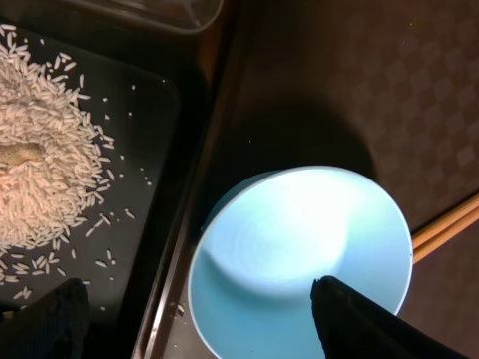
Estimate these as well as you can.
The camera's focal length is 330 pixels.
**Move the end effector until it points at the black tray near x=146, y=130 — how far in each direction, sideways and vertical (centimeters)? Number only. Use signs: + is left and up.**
+2.9, +1.7

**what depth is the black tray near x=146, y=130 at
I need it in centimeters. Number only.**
18.2

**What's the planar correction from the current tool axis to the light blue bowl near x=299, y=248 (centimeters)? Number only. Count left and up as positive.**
-6.6, -6.0

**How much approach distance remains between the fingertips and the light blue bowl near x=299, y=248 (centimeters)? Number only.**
9.7

